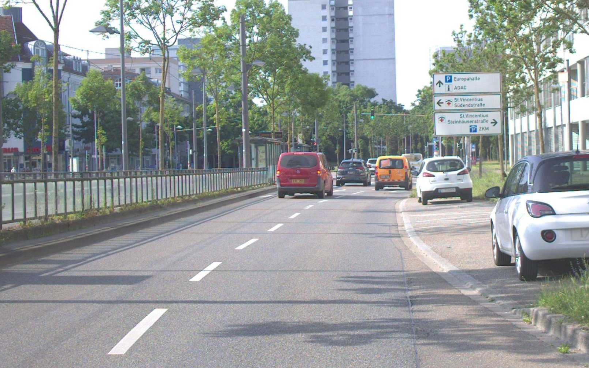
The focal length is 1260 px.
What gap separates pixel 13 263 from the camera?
18172 mm

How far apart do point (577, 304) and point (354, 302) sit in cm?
316

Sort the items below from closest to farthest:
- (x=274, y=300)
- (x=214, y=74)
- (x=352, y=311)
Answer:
1. (x=352, y=311)
2. (x=274, y=300)
3. (x=214, y=74)

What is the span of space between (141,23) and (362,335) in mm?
28179

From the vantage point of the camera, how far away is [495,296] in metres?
13.5

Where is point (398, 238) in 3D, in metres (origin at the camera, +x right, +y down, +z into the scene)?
(1.92, 1.00, 23.21)

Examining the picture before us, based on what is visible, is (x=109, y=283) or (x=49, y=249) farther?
(x=49, y=249)

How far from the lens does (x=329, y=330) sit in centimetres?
1113

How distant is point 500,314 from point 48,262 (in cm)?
846

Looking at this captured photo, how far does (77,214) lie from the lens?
24669 millimetres

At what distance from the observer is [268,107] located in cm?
7692

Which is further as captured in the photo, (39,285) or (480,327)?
(39,285)

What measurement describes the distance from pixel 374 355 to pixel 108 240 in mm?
13673

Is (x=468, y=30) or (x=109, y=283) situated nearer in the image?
(x=109, y=283)

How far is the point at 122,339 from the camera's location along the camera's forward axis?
1063cm

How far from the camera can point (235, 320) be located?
11.8 m

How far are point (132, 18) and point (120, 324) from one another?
68.7 ft

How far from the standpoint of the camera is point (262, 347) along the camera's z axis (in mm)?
10117

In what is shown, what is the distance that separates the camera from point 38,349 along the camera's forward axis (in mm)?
10163

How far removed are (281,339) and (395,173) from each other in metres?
50.5

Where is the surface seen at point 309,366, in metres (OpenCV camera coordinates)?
(0.11, 1.33, 9.22)

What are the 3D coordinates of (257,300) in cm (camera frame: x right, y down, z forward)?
(-40, 124, 1347)

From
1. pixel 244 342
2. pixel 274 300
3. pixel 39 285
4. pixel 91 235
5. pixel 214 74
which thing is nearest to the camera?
pixel 244 342
